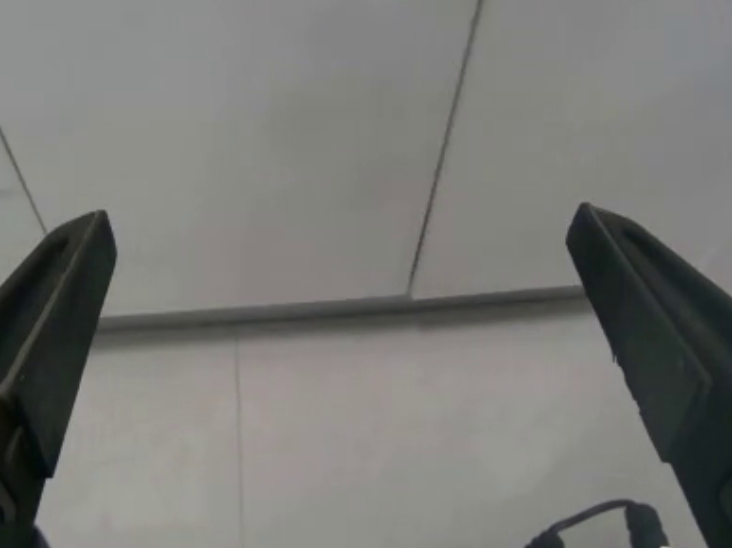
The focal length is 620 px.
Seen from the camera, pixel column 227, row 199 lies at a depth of 588 mm.
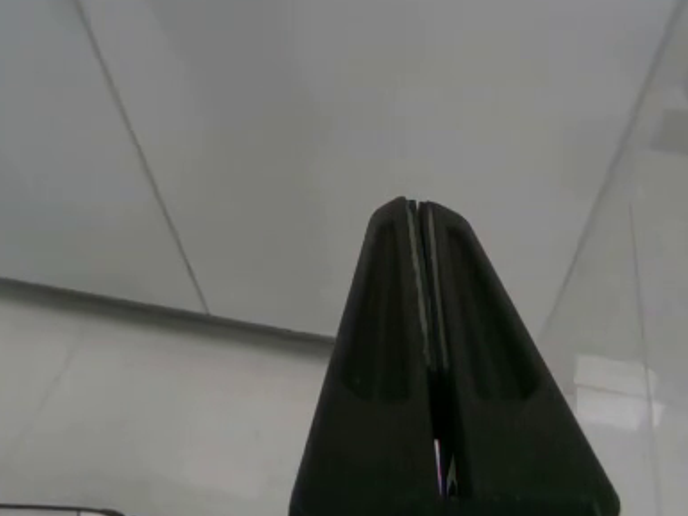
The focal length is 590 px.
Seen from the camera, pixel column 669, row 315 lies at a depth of 794 mm.
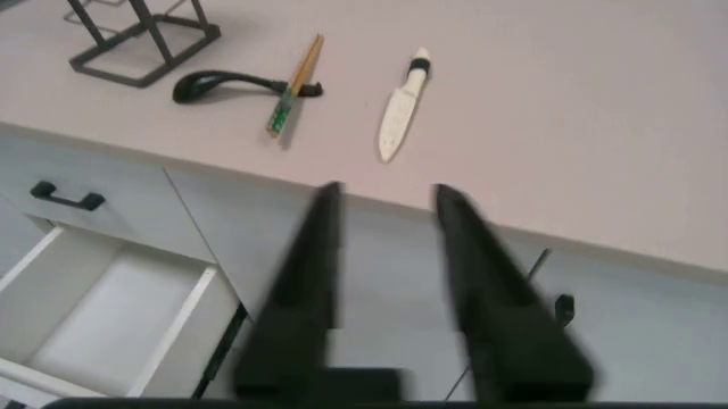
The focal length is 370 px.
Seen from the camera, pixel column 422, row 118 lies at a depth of 410 mm.
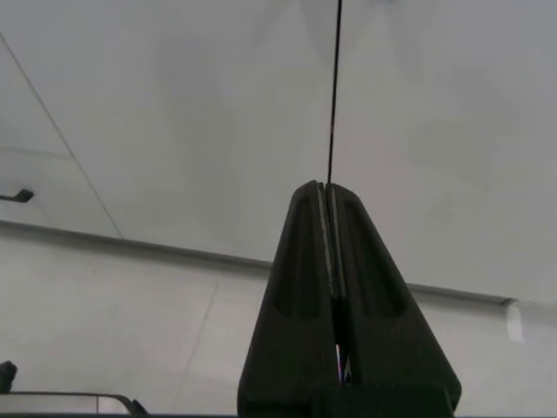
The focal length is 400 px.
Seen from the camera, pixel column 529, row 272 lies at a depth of 575 mm.
